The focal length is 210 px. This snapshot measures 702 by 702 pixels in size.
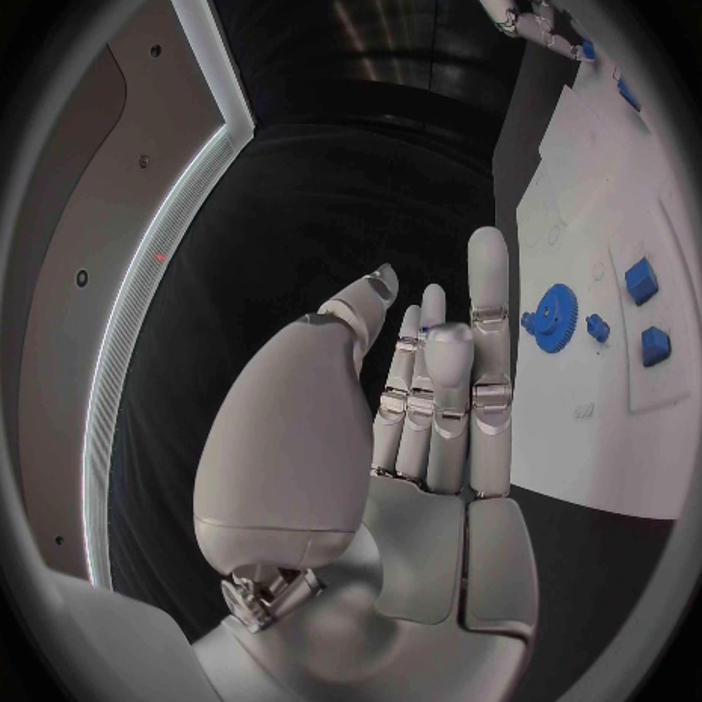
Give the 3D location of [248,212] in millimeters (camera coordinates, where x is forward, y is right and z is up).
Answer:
(916, -545, 592)

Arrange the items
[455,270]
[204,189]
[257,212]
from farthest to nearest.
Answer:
[204,189], [257,212], [455,270]

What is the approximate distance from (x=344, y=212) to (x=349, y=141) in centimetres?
46.1

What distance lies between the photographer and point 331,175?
0.80m

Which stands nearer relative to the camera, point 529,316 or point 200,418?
point 529,316

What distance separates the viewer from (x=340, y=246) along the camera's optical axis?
26.76 inches

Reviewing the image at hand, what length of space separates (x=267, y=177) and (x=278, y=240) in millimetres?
505

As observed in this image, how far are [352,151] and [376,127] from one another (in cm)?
21.2

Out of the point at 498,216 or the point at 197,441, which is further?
the point at 197,441

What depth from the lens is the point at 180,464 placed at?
669mm

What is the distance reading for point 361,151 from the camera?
0.80 m

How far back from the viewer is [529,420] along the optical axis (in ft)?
0.59

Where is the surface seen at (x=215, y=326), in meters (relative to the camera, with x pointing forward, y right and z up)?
(0.767, -0.584, 0.085)

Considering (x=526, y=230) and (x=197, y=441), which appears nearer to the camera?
(x=526, y=230)

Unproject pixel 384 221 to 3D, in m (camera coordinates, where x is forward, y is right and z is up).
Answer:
(0.658, 0.115, 0.365)

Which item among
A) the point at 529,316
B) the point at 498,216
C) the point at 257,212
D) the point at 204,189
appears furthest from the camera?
the point at 204,189

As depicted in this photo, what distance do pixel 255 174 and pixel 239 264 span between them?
2.048ft

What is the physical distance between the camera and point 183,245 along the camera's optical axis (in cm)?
110.4

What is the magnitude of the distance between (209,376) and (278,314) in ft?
1.23

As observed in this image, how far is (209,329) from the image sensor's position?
0.77m

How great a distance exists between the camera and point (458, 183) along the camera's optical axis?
675 mm

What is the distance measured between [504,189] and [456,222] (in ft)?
1.03

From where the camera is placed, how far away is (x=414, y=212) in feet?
2.10
